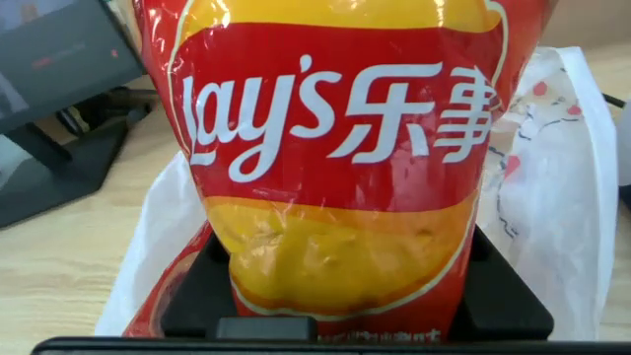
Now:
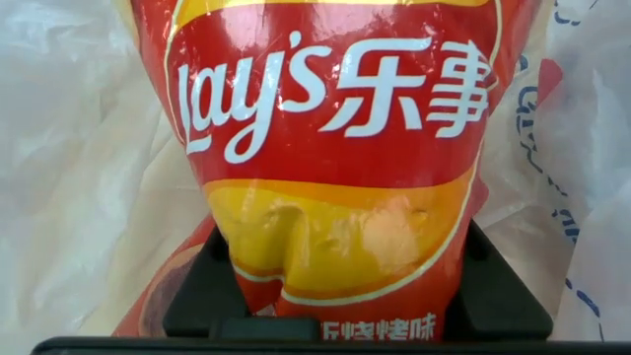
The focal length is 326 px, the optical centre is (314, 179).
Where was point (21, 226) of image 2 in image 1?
hidden
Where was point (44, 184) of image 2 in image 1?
hidden
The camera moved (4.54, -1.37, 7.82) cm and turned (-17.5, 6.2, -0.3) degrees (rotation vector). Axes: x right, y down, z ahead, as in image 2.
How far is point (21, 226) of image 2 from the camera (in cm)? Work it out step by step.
Match in image 1: hidden, so can't triangulate
Estimated depth ≈ 21.5 cm
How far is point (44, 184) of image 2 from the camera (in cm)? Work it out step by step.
Match in image 1: hidden, so can't triangulate
Estimated depth ≈ 22.7 cm
